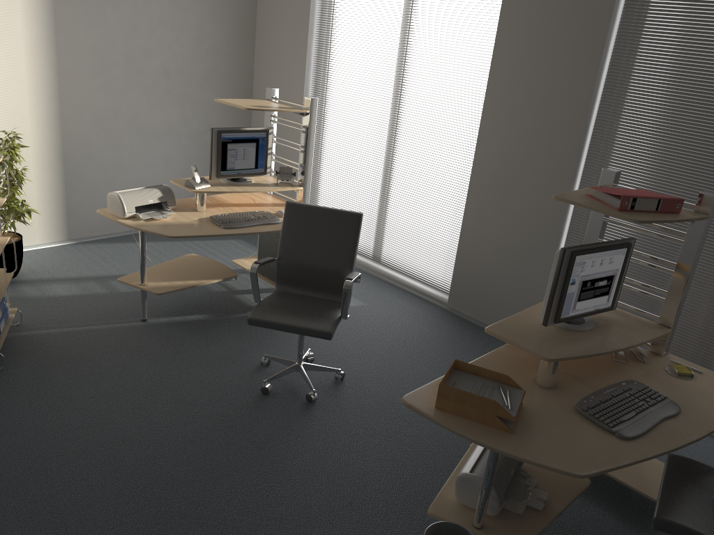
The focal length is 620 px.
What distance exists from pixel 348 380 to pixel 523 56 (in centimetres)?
249

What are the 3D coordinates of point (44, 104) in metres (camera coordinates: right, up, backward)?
(-2.54, 1.33, -5.03)

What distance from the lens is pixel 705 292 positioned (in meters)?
3.76

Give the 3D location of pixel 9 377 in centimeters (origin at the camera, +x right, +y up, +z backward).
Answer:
(-201, -63, -357)

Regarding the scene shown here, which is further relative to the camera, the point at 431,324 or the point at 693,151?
the point at 431,324

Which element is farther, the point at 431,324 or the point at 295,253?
the point at 431,324

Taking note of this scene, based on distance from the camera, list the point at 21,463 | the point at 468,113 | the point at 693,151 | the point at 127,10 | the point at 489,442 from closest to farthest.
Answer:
1. the point at 489,442
2. the point at 21,463
3. the point at 693,151
4. the point at 468,113
5. the point at 127,10

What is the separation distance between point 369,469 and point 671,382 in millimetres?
1505

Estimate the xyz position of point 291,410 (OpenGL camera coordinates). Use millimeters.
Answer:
(-380, -826, -3566)

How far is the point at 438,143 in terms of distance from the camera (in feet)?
16.7

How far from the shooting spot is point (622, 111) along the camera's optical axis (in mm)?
3910

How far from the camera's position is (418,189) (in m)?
5.18

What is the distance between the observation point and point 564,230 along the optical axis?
434 cm

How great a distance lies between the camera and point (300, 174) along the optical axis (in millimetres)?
4801

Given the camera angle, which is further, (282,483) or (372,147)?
(372,147)

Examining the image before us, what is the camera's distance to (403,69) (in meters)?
5.06

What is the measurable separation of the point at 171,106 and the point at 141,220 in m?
2.10

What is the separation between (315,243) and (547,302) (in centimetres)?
153

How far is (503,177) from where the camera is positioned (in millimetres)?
4520

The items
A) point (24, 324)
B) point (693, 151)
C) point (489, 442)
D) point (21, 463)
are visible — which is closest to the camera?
point (489, 442)

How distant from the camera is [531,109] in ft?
14.0

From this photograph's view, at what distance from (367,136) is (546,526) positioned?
376 cm

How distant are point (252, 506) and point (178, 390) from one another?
1.04 metres
